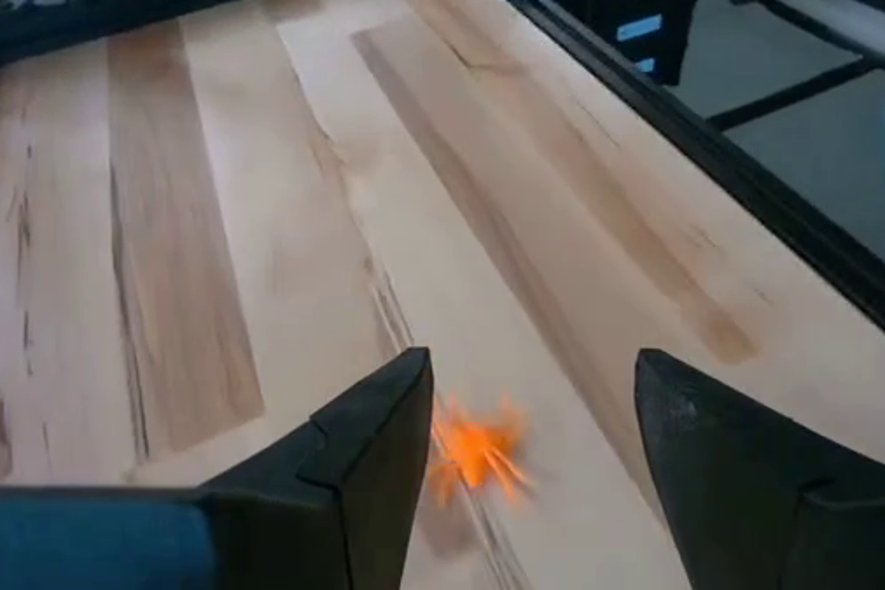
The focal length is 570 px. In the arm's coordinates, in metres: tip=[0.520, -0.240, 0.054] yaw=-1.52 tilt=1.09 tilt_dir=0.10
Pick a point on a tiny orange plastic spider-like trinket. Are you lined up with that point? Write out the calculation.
Tiny orange plastic spider-like trinket: at (476, 450)
Spot straight below the gripper: (549, 499)
Error right in the image: about -0.020 m
Error up in the image: about 0.014 m
Image right, in the arm's axes = (cos(yaw), sin(yaw)) = (cos(-1.52), sin(-1.52)) = (0.051, -0.999)
Image up, in the arm's axes = (-sin(yaw), cos(yaw)) = (0.999, 0.051)
Move = error right * image right + error up * image up = -0.020 * (0.051, -0.999) + 0.014 * (0.999, 0.051) = (0.013, 0.021) m
Target = tip + move = (0.520, -0.240) + (0.013, 0.021) = (0.533, -0.219) m
Distance to move = sqrt(0.013^2 + 0.021^2) = 0.025 m
Lined up (within 0.02 m)? 0.025 >= 0.02, so no
